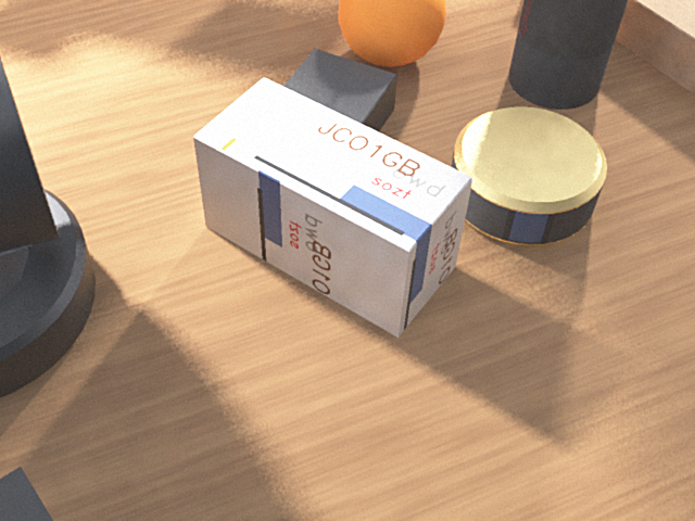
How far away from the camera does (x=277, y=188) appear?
436 mm

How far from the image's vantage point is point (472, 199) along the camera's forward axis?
49.2 centimetres

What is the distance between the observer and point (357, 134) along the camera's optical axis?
45.4 cm

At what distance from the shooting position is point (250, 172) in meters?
0.441

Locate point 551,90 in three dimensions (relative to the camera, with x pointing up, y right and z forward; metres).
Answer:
(0.108, 0.129, 0.568)

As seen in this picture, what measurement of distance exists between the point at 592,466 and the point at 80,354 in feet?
0.842

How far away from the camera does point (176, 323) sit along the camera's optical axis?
0.461 meters

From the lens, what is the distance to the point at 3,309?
42.1 centimetres

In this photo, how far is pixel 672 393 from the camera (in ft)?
1.458

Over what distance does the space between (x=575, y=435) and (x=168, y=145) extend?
0.965ft

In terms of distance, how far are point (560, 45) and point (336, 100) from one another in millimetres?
140

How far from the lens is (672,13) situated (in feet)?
1.925

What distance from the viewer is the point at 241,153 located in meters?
0.443

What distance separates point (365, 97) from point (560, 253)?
0.486ft

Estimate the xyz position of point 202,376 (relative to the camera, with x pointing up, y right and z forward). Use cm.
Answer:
(-5.8, -7.3, 44.1)

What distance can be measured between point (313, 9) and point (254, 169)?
248 mm

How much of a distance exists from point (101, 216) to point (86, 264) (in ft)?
0.214

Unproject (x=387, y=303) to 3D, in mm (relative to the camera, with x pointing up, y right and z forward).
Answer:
(-21, 20, 445)
